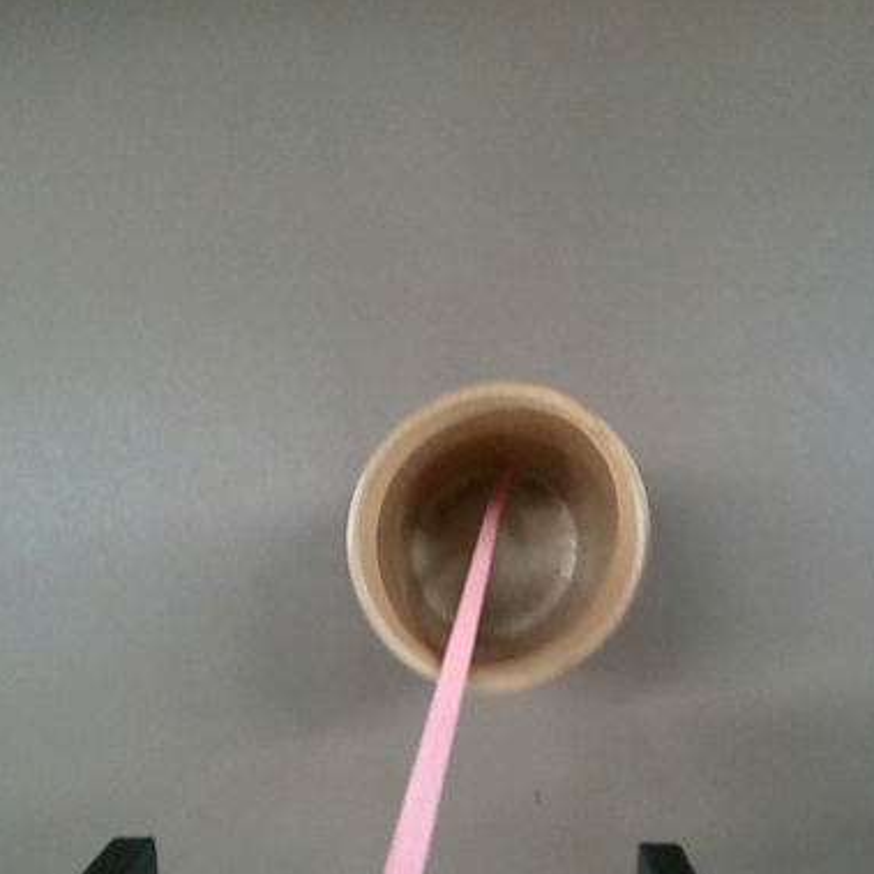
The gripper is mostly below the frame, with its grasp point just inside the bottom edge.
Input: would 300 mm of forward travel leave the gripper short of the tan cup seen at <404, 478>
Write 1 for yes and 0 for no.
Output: 0
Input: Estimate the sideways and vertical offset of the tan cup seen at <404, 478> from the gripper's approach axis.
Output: left: 7 mm, up: 67 mm
